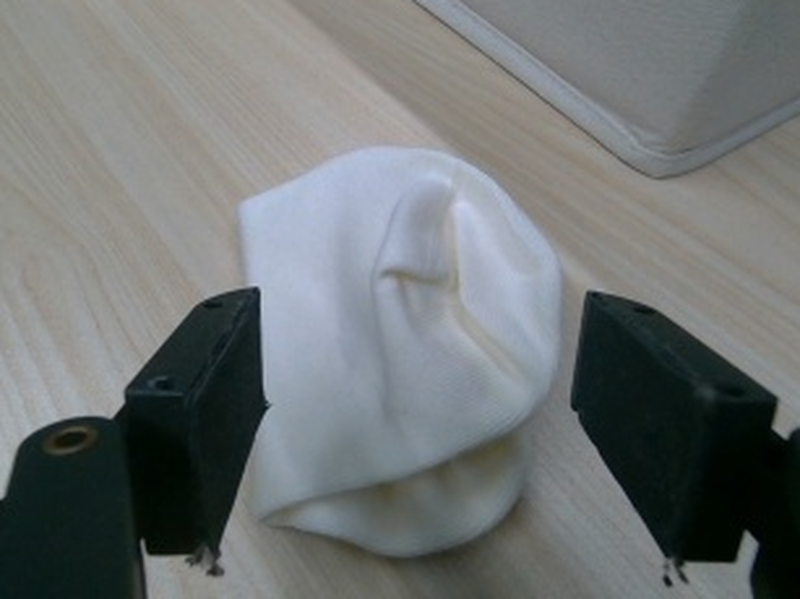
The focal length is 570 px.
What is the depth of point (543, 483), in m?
0.130
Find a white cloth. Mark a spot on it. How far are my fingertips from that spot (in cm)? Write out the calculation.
Where the fingertips would meet: pixel (409, 319), depth ≈ 11.2 cm
White cloth: pixel (405, 269), depth ≈ 12.4 cm
Ahead = object depth − fingertip depth = 12.4 − 11.2 = 1.2 cm
Right of the fingertips ≈ 0.0 cm
Down from the fingertips ≈ -1.0 cm
Straight-line distance = √(ahead² + right² + down²) = √(1.2² + 0.0² + (-1.0)²) = 1.6 cm
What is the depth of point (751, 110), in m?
0.162
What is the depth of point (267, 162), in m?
0.182
